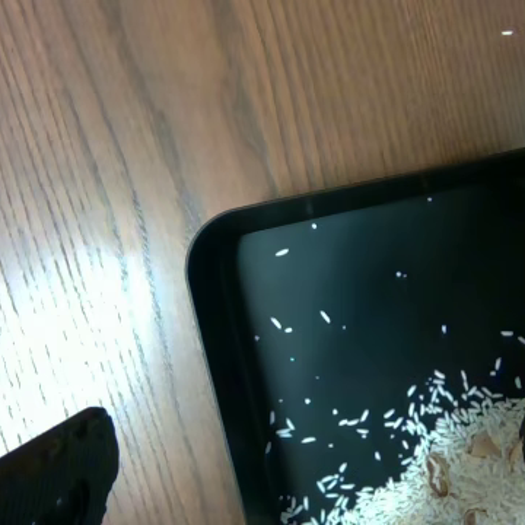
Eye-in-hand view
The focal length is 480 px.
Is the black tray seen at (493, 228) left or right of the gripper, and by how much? 9.0 cm to the right.
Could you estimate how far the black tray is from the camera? 24.2 cm.
